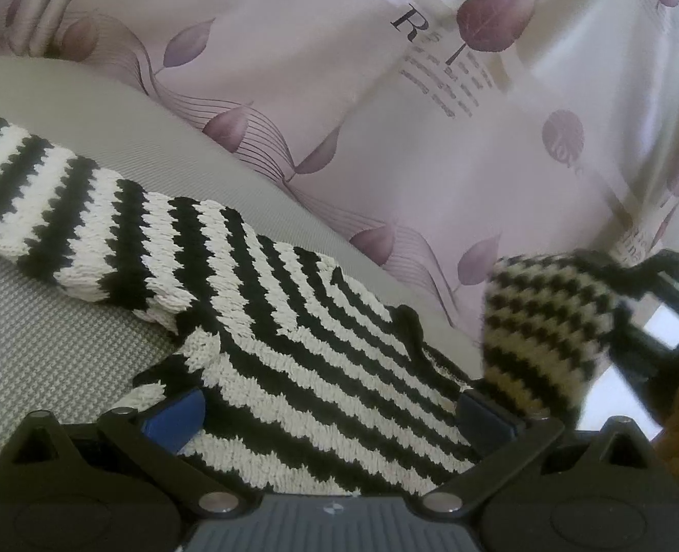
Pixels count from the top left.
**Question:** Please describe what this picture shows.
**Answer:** The picture shows a black and white striped knitted garment lying on a grey woven surface in front of a pale pink curtain with a leaf pattern, with dark gripper parts along the bottom edge and another gripper holding part of the knitted fabric at the right.

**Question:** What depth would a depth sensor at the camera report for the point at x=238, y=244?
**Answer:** about 26.5 centimetres

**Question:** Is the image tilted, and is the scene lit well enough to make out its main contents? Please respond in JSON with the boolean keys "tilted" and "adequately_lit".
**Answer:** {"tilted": true, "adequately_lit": true}

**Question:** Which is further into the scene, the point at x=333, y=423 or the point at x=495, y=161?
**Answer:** the point at x=495, y=161

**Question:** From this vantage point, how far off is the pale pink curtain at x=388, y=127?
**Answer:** about 43.1 centimetres

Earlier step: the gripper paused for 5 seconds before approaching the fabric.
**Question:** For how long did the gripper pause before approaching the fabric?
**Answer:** The gripper paused for 5 seconds.

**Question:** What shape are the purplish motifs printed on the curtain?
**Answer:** Leaf-shaped, with pointed or rounded outlines.

